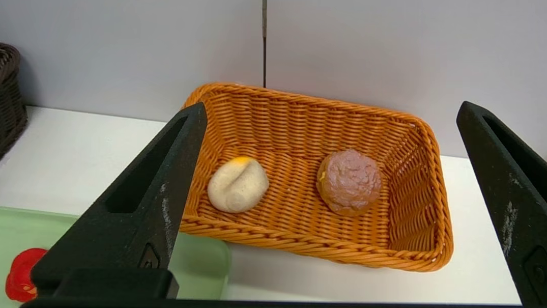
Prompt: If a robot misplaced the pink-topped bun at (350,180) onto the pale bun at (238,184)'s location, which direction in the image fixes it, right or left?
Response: right

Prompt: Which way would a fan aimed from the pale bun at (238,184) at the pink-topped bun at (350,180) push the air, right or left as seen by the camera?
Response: right

